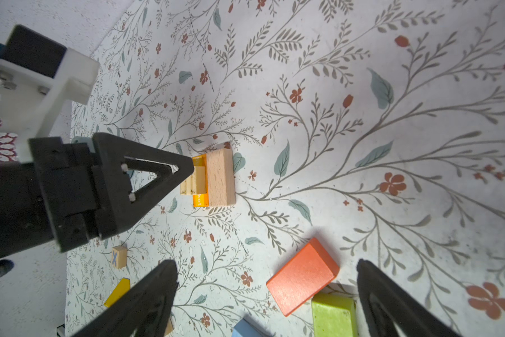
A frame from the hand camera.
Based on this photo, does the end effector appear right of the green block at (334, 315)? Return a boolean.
false
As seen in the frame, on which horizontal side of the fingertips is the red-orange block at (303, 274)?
right
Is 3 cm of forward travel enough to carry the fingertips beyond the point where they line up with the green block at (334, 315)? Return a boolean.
true
